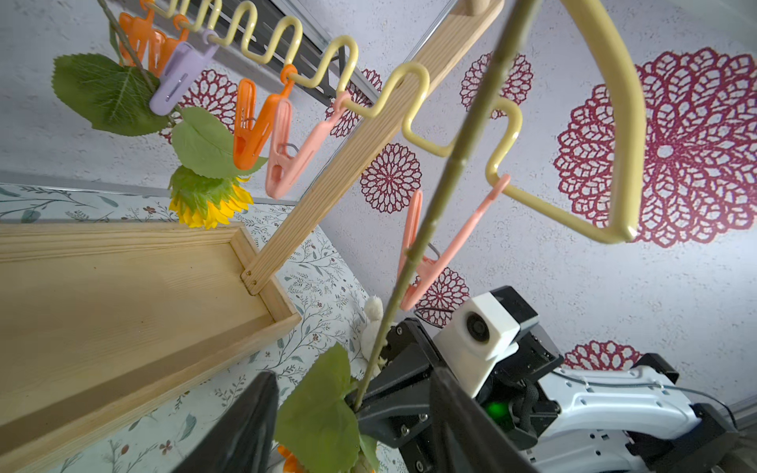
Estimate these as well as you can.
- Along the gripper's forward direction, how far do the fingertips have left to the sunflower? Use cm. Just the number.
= 20.0
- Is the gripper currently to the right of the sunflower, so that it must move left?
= yes
